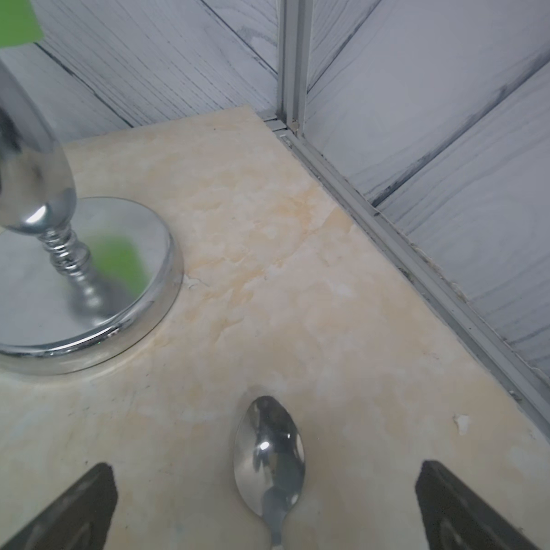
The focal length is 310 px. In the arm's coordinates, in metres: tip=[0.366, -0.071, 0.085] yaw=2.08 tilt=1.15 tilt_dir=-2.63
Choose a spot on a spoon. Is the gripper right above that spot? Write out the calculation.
Spoon: pixel (269, 457)
Where the gripper would land: (269, 497)
Offset right in the picture ≈ -0.001 m
Offset up in the picture ≈ 0.014 m
Picture right, in the arm's axes = (cos(yaw), sin(yaw)) = (cos(2.08), sin(2.08)) = (-0.487, 0.873)
Picture up, in the arm's axes = (-sin(yaw), cos(yaw)) = (-0.873, -0.487)
Move = offset right * picture right + offset up * picture up = -0.001 * (-0.487, 0.873) + 0.014 * (-0.873, -0.487) = (-0.012, -0.008) m
Goal = tip + move = (0.366, -0.071) + (-0.012, -0.008) = (0.354, -0.079) m
Distance to move = sqrt((-0.012)^2 + (-0.008)^2) = 0.014 m
Lined up (within 0.02 m)? 0.014 < 0.02, so yes
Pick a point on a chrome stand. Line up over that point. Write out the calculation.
Chrome stand: pixel (61, 305)
Where the gripper would land: (269, 497)
Offset right in the picture ≈ -0.133 m
Offset up in the picture ≈ 0.092 m
Picture right, in the arm's axes = (cos(yaw), sin(yaw)) = (cos(2.08), sin(2.08)) = (-0.487, 0.873)
Picture up, in the arm's axes = (-sin(yaw), cos(yaw)) = (-0.873, -0.487)
Move = offset right * picture right + offset up * picture up = -0.133 * (-0.487, 0.873) + 0.092 * (-0.873, -0.487) = (-0.016, -0.161) m
Goal = tip + move = (0.366, -0.071) + (-0.016, -0.161) = (0.350, -0.232) m
Distance to move = sqrt((-0.016)^2 + (-0.161)^2) = 0.162 m
Already lined up (within 0.02 m)? 0.162 >= 0.02, so no
